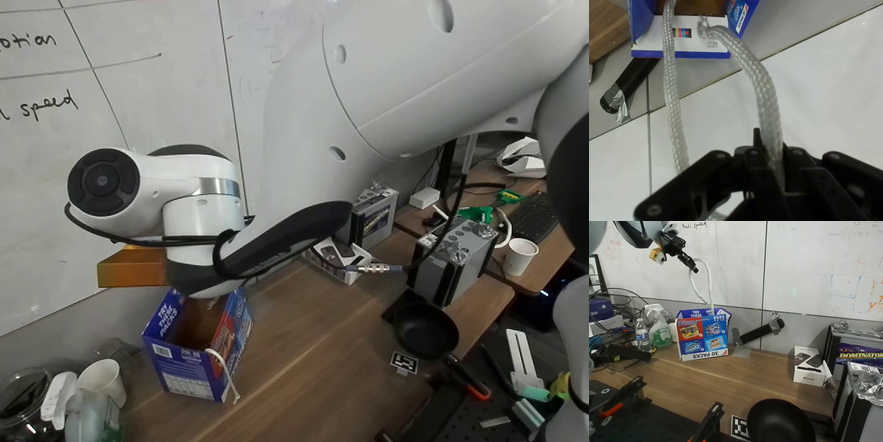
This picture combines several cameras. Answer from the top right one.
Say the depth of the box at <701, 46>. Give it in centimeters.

37 centimeters.

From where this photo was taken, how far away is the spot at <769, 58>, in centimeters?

It's 40 centimeters away.

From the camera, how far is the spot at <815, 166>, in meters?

Roughly 0.12 meters from the viewpoint.

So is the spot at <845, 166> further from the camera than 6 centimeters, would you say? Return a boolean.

true

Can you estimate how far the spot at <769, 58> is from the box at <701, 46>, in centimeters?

They're about 12 centimeters apart.

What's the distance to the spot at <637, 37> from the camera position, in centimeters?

Looks like 33 centimeters.

